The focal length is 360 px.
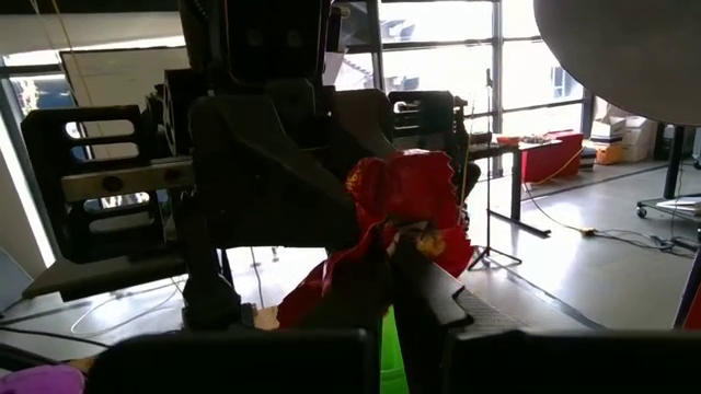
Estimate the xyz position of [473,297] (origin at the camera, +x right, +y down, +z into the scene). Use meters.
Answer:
(0.023, 0.020, 0.070)

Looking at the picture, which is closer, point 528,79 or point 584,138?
point 528,79

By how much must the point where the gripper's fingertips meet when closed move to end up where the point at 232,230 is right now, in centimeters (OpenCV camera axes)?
(-5.9, -0.6, 2.7)

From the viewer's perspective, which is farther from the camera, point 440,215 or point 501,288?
point 501,288

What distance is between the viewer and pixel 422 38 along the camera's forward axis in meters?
3.782

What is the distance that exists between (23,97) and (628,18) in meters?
3.974

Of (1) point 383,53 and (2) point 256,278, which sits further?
(1) point 383,53

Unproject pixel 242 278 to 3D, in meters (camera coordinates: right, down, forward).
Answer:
(-0.897, 0.637, 2.758)

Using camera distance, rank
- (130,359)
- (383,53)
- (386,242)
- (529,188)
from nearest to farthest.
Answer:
1. (130,359)
2. (386,242)
3. (383,53)
4. (529,188)

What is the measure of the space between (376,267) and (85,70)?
10.793ft

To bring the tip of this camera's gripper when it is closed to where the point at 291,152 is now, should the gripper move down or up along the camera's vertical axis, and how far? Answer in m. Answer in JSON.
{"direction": "up", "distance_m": 0.033}

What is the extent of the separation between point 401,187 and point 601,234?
3455mm

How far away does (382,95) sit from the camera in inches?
6.35

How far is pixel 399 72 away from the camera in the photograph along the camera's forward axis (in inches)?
149.50

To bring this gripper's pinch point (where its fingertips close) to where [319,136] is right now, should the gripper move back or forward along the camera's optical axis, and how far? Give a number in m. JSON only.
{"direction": "forward", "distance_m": 0.060}

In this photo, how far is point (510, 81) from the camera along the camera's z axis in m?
4.222

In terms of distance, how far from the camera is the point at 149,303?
8.490 feet

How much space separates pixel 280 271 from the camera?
110.28 inches

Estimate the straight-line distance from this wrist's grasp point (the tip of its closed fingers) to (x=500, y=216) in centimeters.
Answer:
364.5

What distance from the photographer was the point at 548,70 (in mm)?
4389

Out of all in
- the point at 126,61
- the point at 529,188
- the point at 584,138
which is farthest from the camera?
the point at 584,138

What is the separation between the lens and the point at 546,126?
15.044ft

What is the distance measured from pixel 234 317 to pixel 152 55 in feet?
9.261

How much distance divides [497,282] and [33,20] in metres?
3.946

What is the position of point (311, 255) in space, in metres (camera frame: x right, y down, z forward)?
(-0.397, 0.505, 3.055)

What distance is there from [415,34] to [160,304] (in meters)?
3.442

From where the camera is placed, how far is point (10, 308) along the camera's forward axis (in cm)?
265.1
